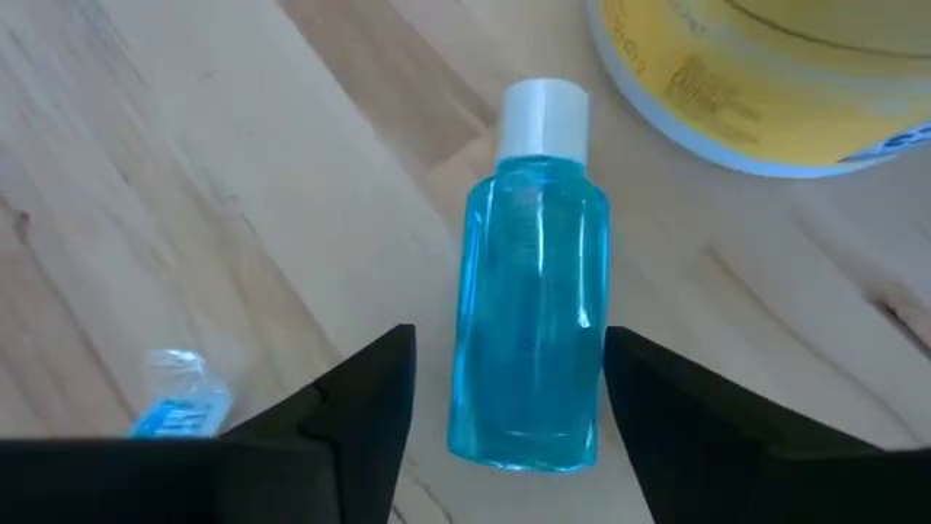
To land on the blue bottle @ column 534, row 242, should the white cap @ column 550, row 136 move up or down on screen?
down
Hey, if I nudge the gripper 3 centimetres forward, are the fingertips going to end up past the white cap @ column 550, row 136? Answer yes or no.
Yes.
